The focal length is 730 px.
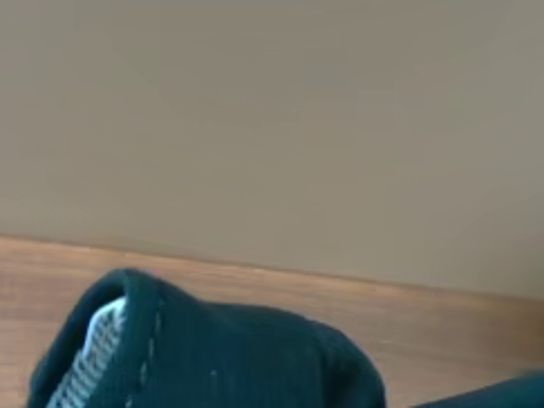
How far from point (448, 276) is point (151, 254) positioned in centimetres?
36.7

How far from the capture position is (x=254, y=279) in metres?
0.797

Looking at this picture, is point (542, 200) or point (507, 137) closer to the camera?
point (507, 137)

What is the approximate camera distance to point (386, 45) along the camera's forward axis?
612 mm

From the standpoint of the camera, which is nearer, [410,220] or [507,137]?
[507,137]

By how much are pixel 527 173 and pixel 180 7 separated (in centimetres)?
41.7

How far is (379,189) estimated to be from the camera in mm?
748

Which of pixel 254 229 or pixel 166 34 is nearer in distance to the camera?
pixel 166 34

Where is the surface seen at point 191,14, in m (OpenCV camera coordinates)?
(-0.062, -0.146, 0.565)

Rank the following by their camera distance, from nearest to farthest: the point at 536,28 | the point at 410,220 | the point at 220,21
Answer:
the point at 220,21
the point at 536,28
the point at 410,220

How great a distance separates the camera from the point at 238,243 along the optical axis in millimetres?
779

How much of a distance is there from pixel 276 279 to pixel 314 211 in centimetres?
9.8

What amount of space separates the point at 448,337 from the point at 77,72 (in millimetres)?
518

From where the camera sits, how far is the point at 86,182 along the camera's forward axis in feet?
2.236

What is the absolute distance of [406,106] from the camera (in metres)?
0.667

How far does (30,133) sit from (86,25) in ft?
0.398

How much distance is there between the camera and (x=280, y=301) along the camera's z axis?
2.589 feet

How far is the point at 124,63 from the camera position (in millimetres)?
590

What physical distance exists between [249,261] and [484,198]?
26.7 cm

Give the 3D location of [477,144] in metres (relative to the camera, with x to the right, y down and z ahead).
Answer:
(0.207, -0.060, 0.720)

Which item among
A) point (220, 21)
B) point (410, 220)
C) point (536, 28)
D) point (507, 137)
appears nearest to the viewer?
point (220, 21)

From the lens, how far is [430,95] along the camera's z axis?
0.662m

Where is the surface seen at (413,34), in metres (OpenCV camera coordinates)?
(0.119, -0.142, 0.608)
